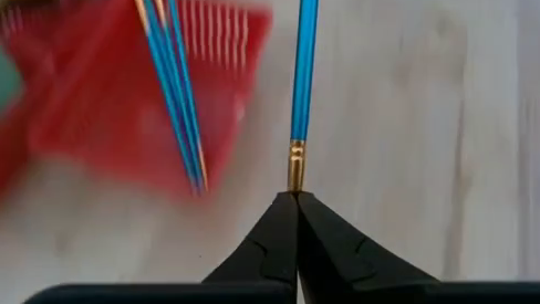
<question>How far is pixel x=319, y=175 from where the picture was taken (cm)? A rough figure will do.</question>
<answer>26 cm</answer>
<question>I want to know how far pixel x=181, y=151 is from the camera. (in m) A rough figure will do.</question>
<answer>0.25 m</answer>
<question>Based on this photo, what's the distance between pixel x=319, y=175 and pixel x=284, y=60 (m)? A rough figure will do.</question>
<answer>0.11 m</answer>
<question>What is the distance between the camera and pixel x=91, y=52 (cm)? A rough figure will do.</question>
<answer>24 cm</answer>
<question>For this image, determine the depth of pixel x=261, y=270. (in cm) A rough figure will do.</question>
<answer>6 cm</answer>
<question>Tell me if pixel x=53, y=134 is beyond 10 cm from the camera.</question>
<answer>yes</answer>
